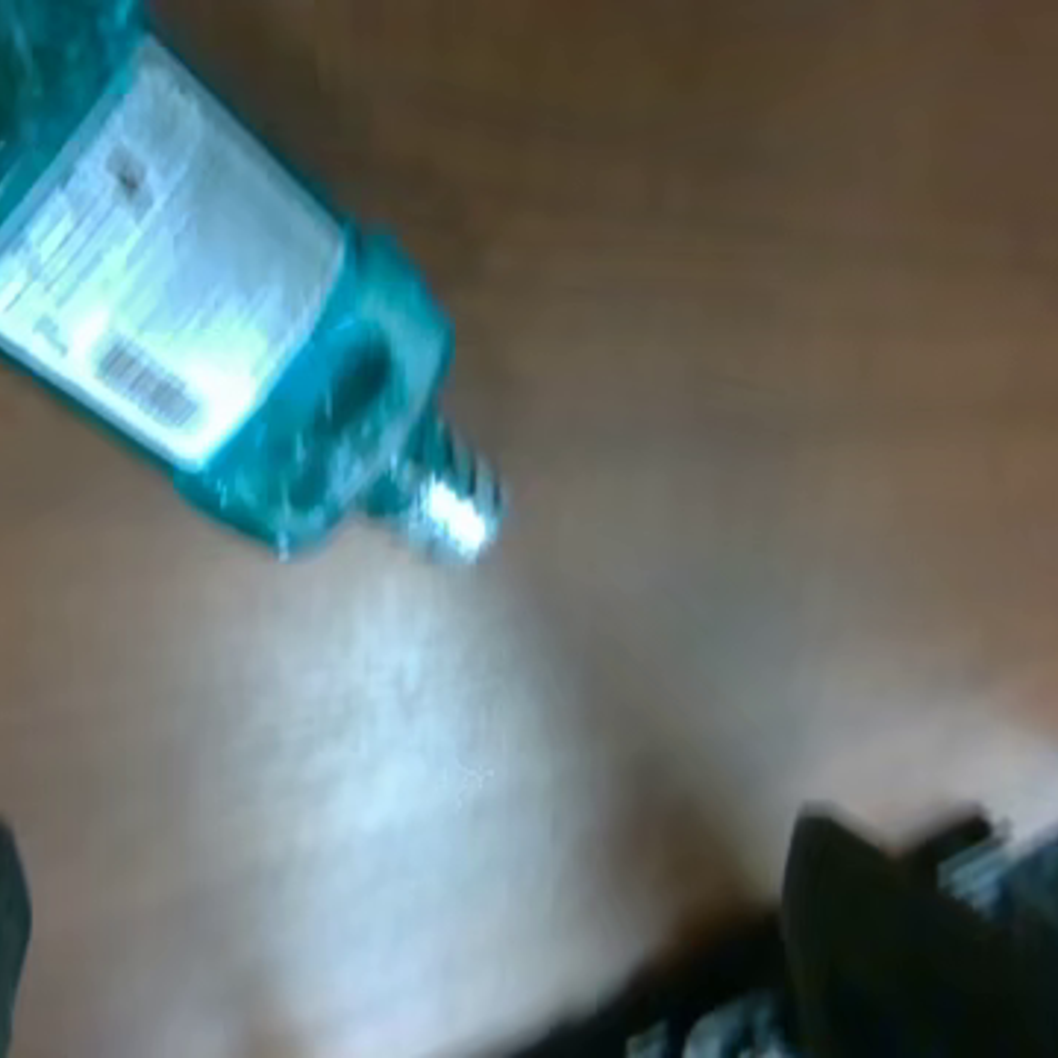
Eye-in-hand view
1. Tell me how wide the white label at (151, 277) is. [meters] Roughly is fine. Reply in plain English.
The white label at (151, 277) measures 0.06 meters across.
